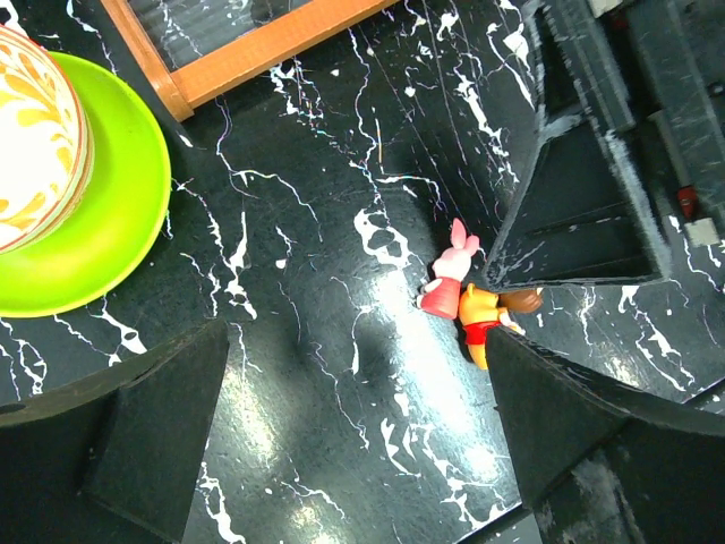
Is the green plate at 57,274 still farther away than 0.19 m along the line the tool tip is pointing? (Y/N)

N

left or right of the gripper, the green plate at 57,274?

left

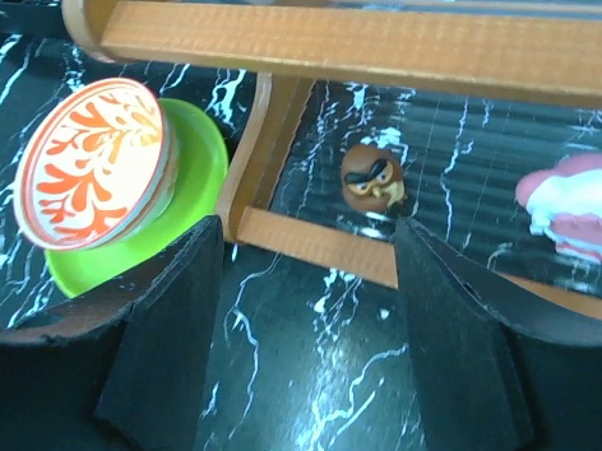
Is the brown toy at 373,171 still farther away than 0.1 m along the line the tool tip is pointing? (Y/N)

N

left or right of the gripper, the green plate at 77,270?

left

